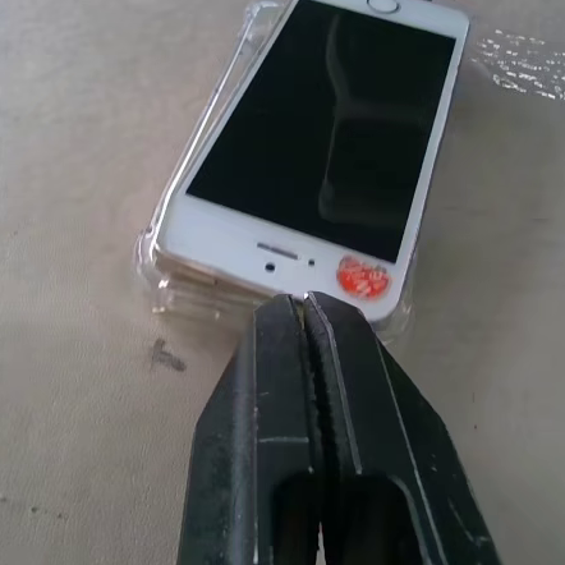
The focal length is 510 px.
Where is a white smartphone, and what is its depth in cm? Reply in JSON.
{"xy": [299, 197], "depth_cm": 12.3}
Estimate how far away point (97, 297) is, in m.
0.111
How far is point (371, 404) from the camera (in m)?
0.062
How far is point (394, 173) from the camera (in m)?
0.129
